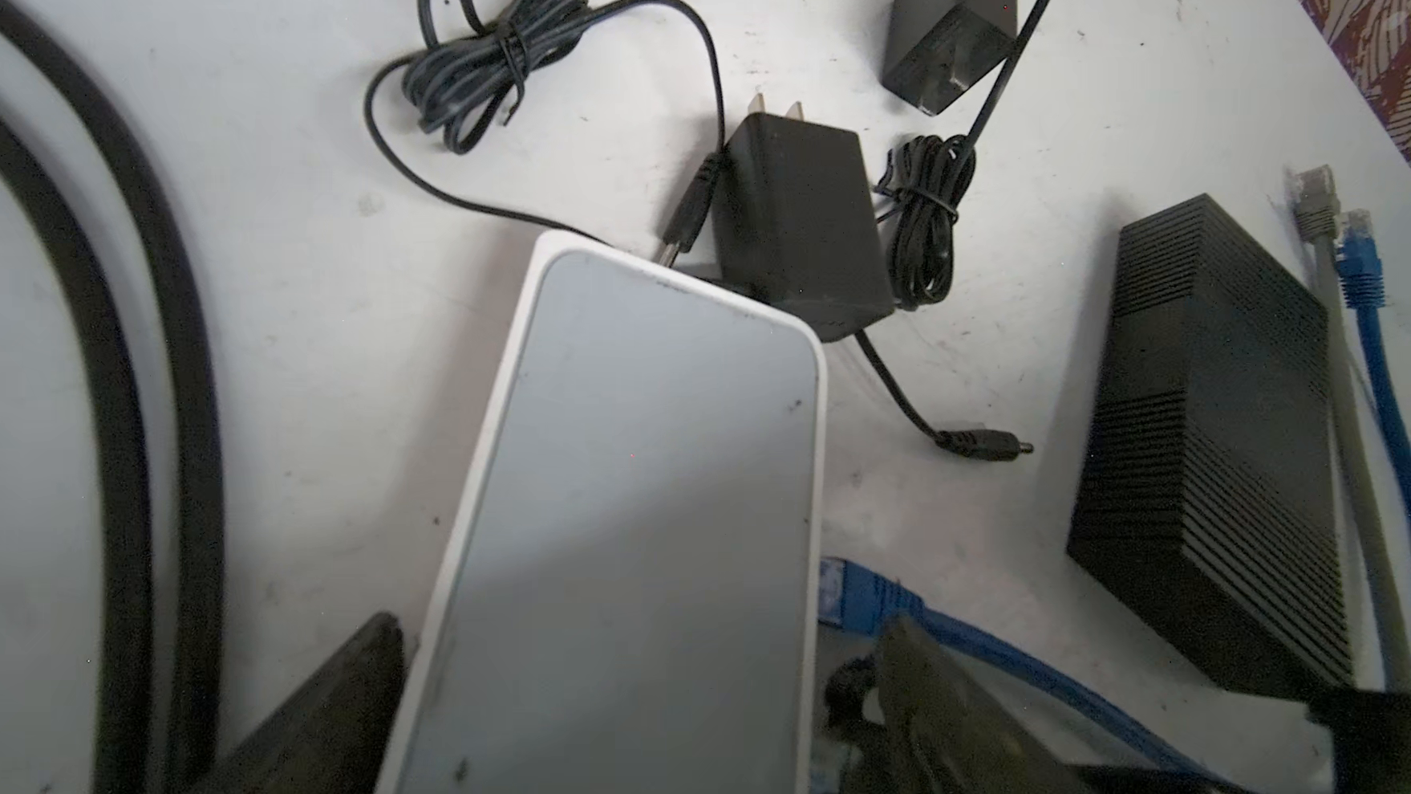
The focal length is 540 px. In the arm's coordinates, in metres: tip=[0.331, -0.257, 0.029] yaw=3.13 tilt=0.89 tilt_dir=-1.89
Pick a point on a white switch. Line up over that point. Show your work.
White switch: at (620, 527)
Where the gripper would land: (633, 641)
Offset right in the image ~ -0.004 m
Offset up in the image ~ 0.017 m
Image right, in the arm's axes = (cos(yaw), sin(yaw)) = (cos(3.13), sin(3.13)) = (-1.000, 0.012)
Image up, in the arm's axes = (-sin(yaw), cos(yaw)) = (-0.012, -1.000)
Move = offset right * image right + offset up * image up = -0.004 * (-1.000, 0.012) + 0.017 * (-0.012, -1.000) = (0.004, -0.017) m
Goal = tip + move = (0.331, -0.257) + (0.004, -0.017) = (0.335, -0.274) m
Distance to move = sqrt(0.004**2 + (-0.017)**2) = 0.017 m
Lined up already (within 0.02 m)? 0.017 < 0.02, so yes
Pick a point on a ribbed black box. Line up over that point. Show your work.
Ribbed black box: at (1211, 443)
Where the gripper would land: (633, 641)
Offset right in the image ~ 0.173 m
Offset up in the image ~ 0.039 m
Image right, in the arm's axes = (cos(yaw), sin(yaw)) = (cos(3.13), sin(3.13)) = (-1.000, 0.012)
Image up, in the arm's axes = (-sin(yaw), cos(yaw)) = (-0.012, -1.000)
Move = offset right * image right + offset up * image up = 0.173 * (-1.000, 0.012) + 0.039 * (-0.012, -1.000) = (-0.173, -0.037) m
Goal = tip + move = (0.331, -0.257) + (-0.173, -0.037) = (0.158, -0.294) m
Distance to move = sqrt((-0.173)**2 + (-0.037)**2) = 0.177 m
Lined up already (within 0.02 m)? 0.177 >= 0.02, so no
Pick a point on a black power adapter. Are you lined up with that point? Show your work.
Black power adapter: at (796, 217)
Where the gripper would land: (633, 641)
Offset right in the image ~ 0.038 m
Offset up in the image ~ 0.082 m
Image right, in the arm's axes = (cos(yaw), sin(yaw)) = (cos(3.13), sin(3.13)) = (-1.000, 0.012)
Image up, in the arm's axes = (-sin(yaw), cos(yaw)) = (-0.012, -1.000)
Move = offset right * image right + offset up * image up = 0.038 * (-1.000, 0.012) + 0.082 * (-0.012, -1.000) = (-0.039, -0.082) m
Goal = tip + move = (0.331, -0.257) + (-0.039, -0.082) = (0.292, -0.339) m
Distance to move = sqrt((-0.039)**2 + (-0.082)**2) = 0.091 m
Lined up (within 0.02 m)? 0.091 >= 0.02, so no
